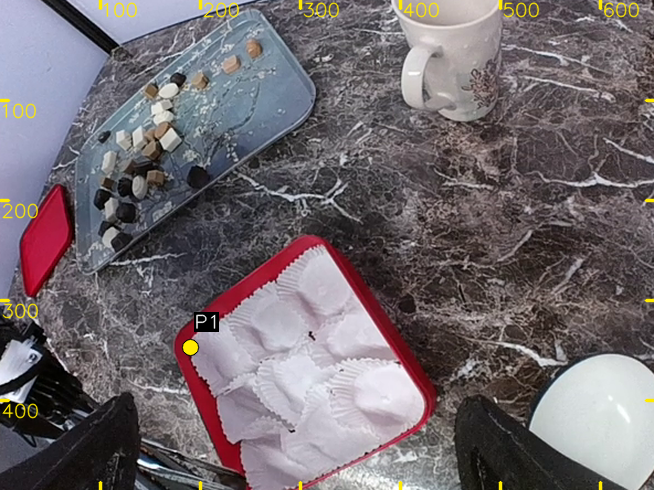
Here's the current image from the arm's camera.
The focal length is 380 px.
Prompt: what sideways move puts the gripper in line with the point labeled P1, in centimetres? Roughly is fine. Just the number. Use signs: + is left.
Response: 11

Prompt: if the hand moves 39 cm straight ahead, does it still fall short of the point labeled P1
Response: no

